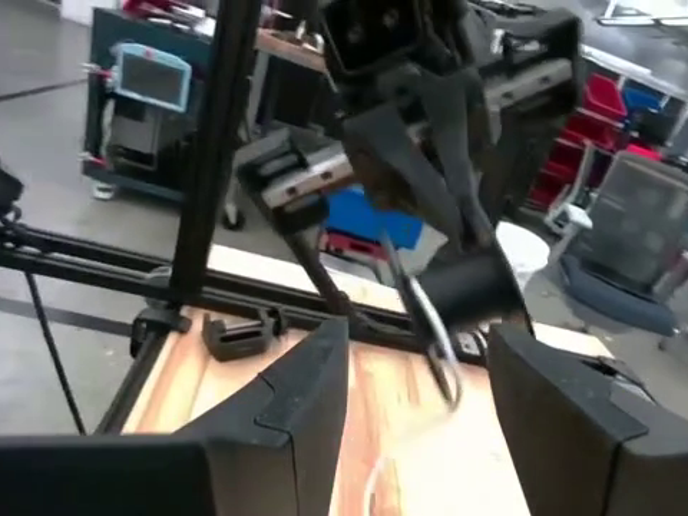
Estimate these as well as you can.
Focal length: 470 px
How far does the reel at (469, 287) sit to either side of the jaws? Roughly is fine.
Close to 2cm right.
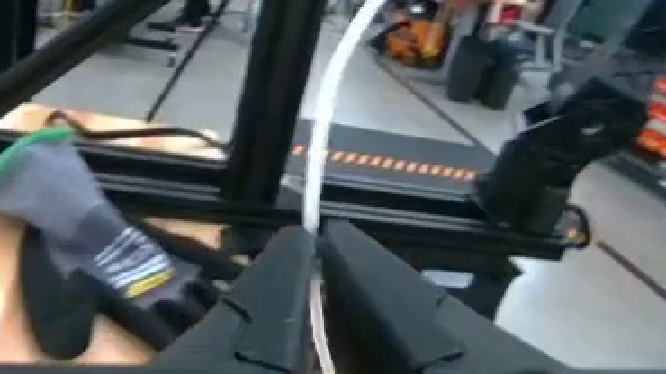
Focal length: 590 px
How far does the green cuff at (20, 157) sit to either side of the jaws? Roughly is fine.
Close to 16cm left.
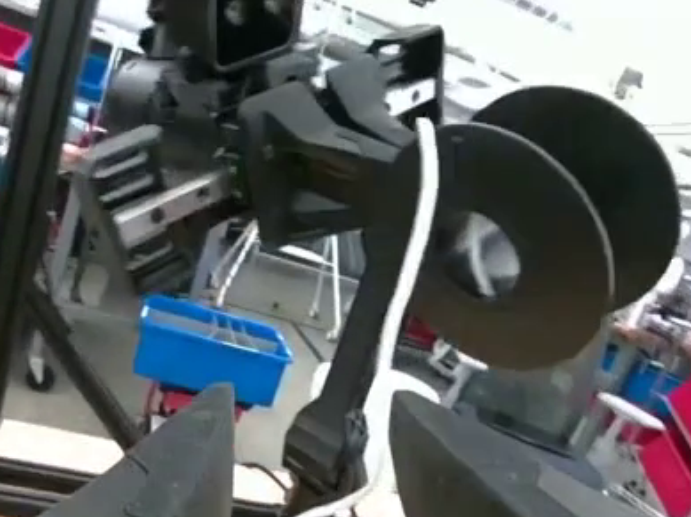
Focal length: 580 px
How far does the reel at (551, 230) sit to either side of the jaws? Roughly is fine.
Close to 6cm right.
